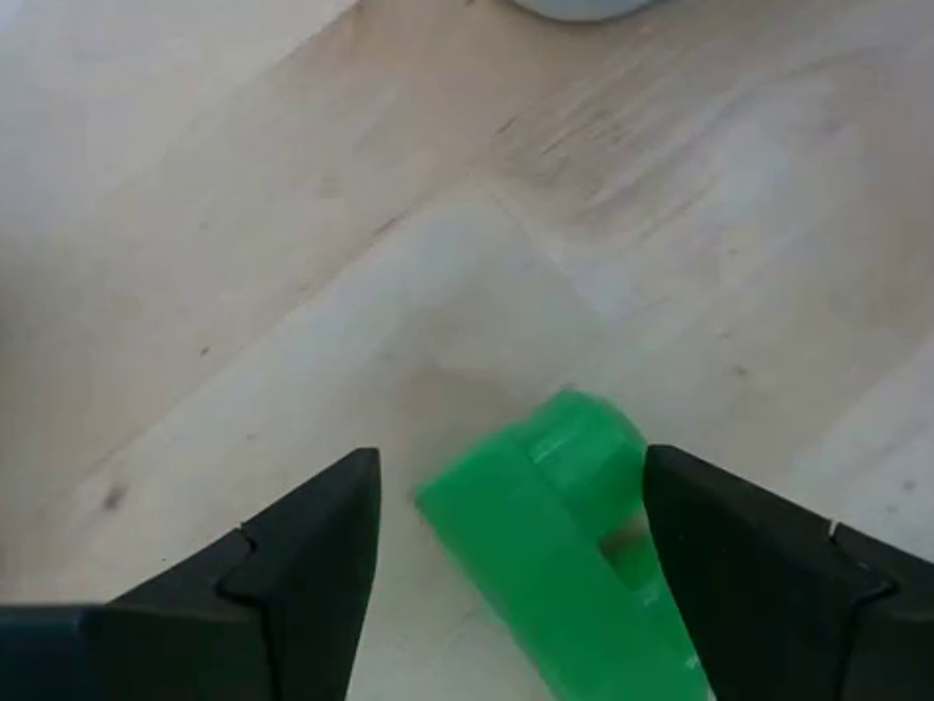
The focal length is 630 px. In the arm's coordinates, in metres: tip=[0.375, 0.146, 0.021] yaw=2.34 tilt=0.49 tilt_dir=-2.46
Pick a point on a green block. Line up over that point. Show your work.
Green block: pixel (553, 546)
Where the gripper would land: (504, 466)
Offset right in the image ≈ 0.009 m
Offset up in the image ≈ -0.014 m
Image right, in the arm's axes = (cos(yaw), sin(yaw)) = (cos(2.34), sin(2.34)) = (-0.696, 0.718)
Image up, in the arm's axes = (-sin(yaw), cos(yaw)) = (-0.718, -0.696)
Move = offset right × image right + offset up × image up = 0.009 × (-0.696, 0.718) + (-0.014) × (-0.718, -0.696) = (0.004, 0.016) m
New position = tip + move = (0.375, 0.146) + (0.004, 0.016) = (0.379, 0.162) m
Length of the move = √(0.004² + 0.016²) = 0.016 m
Lined up to begin with (within 0.02 m)? 0.016 < 0.02, so yes
